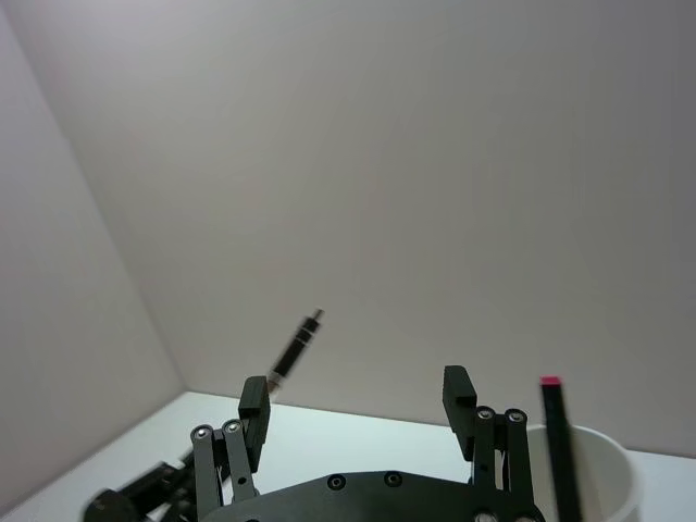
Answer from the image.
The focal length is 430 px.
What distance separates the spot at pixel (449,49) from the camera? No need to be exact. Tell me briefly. The camera is 0.34 m from the spot at pixel (449,49).
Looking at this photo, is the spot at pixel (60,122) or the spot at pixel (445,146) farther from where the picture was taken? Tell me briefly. The farther one is the spot at pixel (60,122).
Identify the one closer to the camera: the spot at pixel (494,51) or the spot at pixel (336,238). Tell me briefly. It looks like the spot at pixel (494,51) is nearer.
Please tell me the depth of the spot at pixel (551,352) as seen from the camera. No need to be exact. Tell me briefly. Around 0.39 m.
